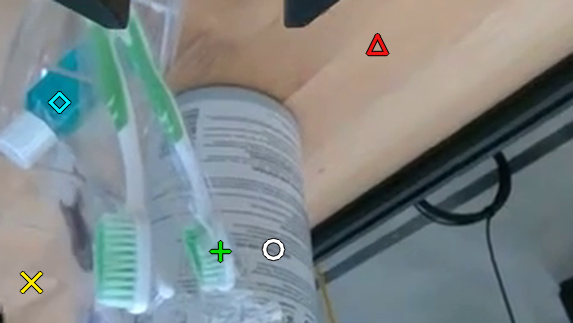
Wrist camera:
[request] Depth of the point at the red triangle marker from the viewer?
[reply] It's 0.336 m away.
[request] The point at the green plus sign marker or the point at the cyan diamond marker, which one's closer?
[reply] The point at the green plus sign marker is closer to the camera.
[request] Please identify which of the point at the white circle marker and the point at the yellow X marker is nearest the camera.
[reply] The point at the white circle marker is closer.
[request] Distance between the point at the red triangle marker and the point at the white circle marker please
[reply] About 0.141 m, straight-line.
